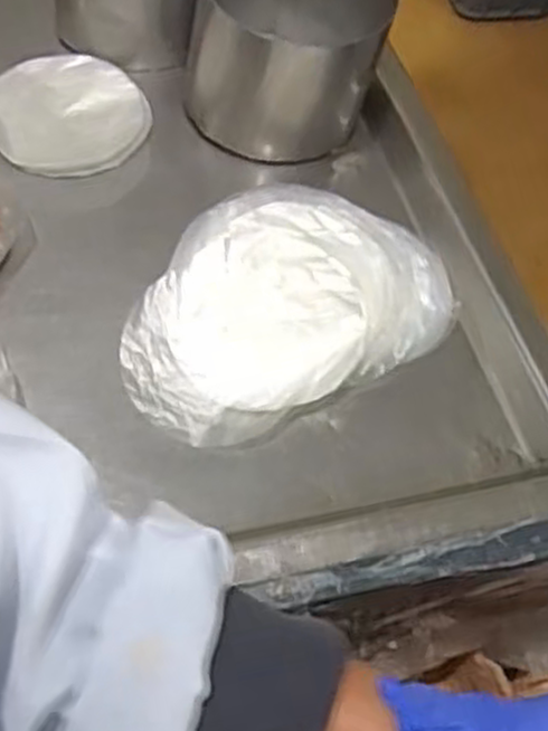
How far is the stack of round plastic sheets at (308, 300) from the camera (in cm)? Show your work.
Opposite edges: (126, 391), (424, 242)
Physical size ≈ 21.9 cm
Apparent size = √((424 − 126)² + (391 − 242)²) = 333 px
Focal length ≈ 860 px
Distance from the camera = focal length × physical size / apparent size = 860 × 21.9 / 333 = 56.6 cm
